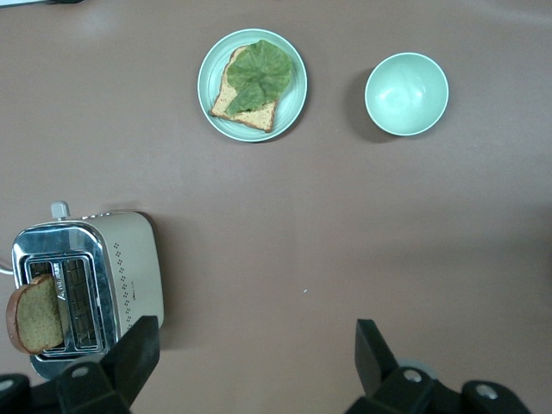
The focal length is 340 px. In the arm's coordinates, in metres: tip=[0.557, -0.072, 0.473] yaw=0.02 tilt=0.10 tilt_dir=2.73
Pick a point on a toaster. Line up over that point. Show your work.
Toaster: pixel (100, 259)
Spot straight below the gripper: (295, 231)
Error right in the image ≈ -0.279 m
Error up in the image ≈ -0.018 m
Image right, in the arm's axes = (cos(yaw), sin(yaw)) = (cos(0.02), sin(0.02)) = (1.000, 0.020)
Image up, in the arm's axes = (-sin(yaw), cos(yaw)) = (-0.020, 1.000)
Move = error right * image right + error up * image up = -0.279 * (1.000, 0.020) + (-0.018) * (-0.020, 1.000) = (-0.279, -0.024) m
Target = tip + move = (0.557, -0.072) + (-0.279, -0.024) = (0.278, -0.096) m
Distance to move = sqrt((-0.279)^2 + (-0.024)^2) = 0.280 m
Already lined up (within 0.02 m)? 0.280 >= 0.02, so no
